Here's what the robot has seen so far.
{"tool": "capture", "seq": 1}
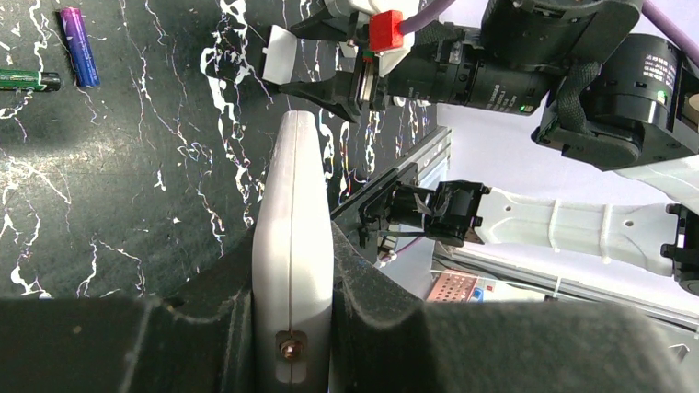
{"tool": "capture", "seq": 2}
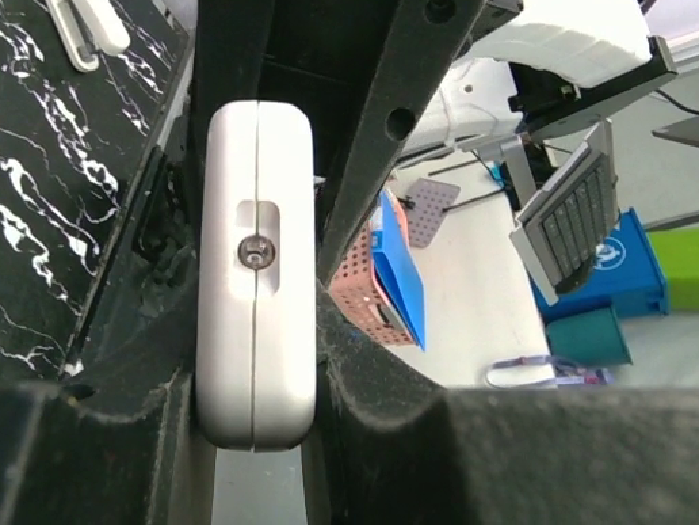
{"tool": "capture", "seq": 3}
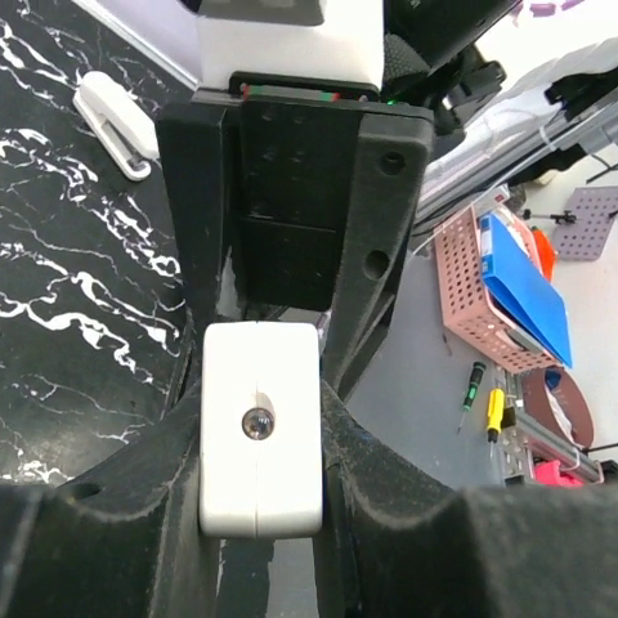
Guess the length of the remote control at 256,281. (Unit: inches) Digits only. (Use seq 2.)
2.0
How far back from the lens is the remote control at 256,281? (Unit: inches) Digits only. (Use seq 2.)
3.2
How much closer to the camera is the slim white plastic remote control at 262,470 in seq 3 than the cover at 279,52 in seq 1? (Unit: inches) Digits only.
10.7
